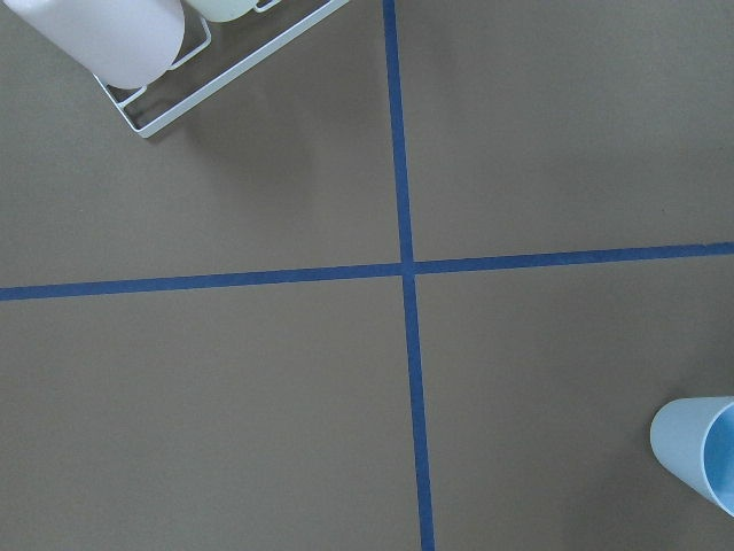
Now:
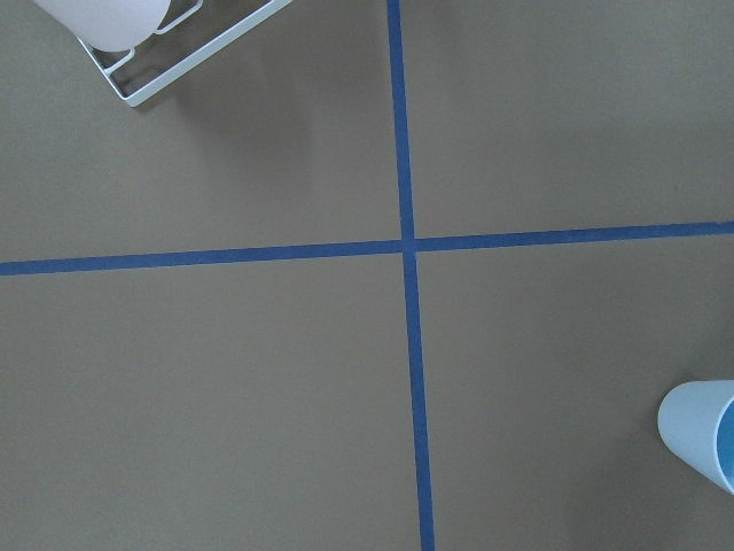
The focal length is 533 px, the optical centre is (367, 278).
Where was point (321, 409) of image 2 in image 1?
[324, 426]
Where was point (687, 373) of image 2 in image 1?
[678, 390]
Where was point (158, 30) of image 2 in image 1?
[171, 66]
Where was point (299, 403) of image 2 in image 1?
[303, 421]
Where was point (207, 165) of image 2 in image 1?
[214, 193]
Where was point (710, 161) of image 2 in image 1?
[696, 185]
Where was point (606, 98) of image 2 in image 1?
[595, 126]
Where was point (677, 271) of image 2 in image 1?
[666, 291]
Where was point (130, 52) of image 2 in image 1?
[141, 88]
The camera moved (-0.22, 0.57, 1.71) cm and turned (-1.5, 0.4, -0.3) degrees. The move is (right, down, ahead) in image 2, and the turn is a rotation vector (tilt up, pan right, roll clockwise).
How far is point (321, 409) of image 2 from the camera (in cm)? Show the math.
Same point in image 1: (324, 426)
Lens distortion: small
Without the rotation = (324, 426) rotated by (1.5, -0.4, 0.3) degrees = (320, 411)
Parallax in y = 411 - 409 = 2 px, too small to triangulate
Depth ~ 38.4 cm
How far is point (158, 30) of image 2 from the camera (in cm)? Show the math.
Same point in image 1: (171, 66)
Lens distortion: small
Without the rotation = (171, 66) rotated by (1.5, -0.4, 0.3) degrees = (166, 48)
Parallax in y = 48 - 30 = 18 px
Pixels from centre = 48 - 278 = -230 px
Depth = (focal length * move down - pixels from centre * move ahead) / parallax = (533 * 0.57 - (-230) * 1.71) / 18 = (303.81 - (-393.3)) / 18 = 697.11 / 18 = 38.7 cm
